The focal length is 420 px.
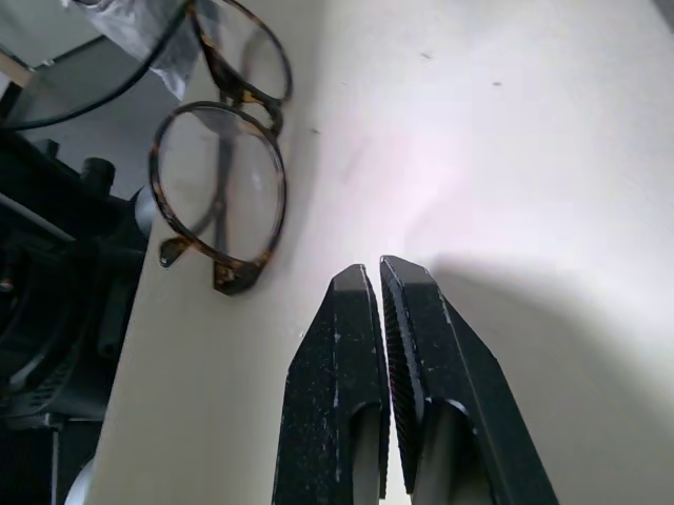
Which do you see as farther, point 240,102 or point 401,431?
point 240,102

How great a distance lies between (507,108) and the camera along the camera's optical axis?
119mm

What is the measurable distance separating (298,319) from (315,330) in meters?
0.049

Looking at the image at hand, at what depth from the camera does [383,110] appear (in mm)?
140

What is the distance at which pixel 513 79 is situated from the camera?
122mm

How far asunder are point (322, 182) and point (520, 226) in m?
0.064

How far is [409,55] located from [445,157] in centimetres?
4.9

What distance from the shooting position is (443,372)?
0.206ft

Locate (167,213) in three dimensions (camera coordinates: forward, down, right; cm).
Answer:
(13.2, -1.2, -5.2)

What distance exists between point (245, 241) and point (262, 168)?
1.17 inches

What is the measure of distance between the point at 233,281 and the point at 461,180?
76 millimetres

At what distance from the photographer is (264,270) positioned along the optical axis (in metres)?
0.134

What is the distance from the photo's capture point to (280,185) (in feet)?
0.481

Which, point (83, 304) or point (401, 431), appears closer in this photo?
point (401, 431)

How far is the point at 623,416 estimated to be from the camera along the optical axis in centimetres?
7.7

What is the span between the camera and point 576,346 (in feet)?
0.280

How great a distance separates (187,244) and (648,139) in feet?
0.432

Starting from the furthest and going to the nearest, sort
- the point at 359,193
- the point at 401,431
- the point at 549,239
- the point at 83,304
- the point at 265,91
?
the point at 83,304 > the point at 265,91 > the point at 359,193 > the point at 549,239 > the point at 401,431

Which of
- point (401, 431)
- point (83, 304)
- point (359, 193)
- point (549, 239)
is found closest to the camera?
point (401, 431)

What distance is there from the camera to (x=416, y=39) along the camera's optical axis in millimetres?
148

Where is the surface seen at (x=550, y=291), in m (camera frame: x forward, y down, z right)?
(0.092, 0.010, 0.049)

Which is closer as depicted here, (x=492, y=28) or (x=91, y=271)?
(x=492, y=28)

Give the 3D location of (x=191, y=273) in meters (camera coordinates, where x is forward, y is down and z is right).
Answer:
(0.147, 0.008, -0.050)
